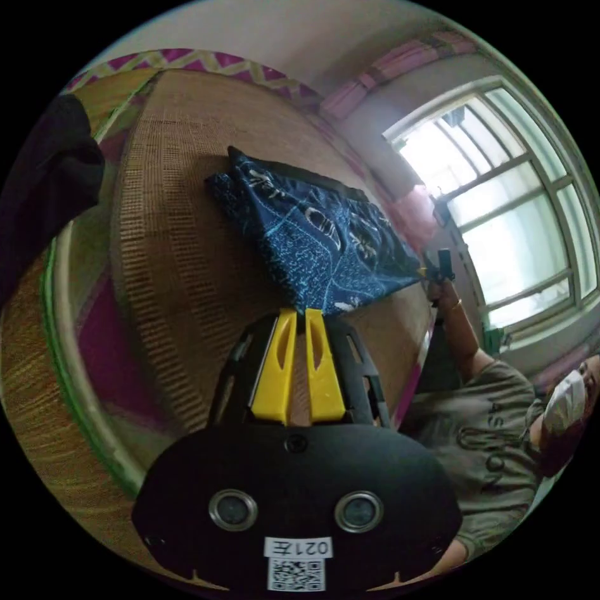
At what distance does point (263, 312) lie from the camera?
226 millimetres

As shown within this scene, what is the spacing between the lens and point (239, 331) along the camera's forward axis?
0.200m

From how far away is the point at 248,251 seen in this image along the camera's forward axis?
0.239 meters

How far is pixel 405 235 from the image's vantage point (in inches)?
43.54

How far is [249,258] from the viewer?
9.31 inches

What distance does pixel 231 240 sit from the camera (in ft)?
0.751
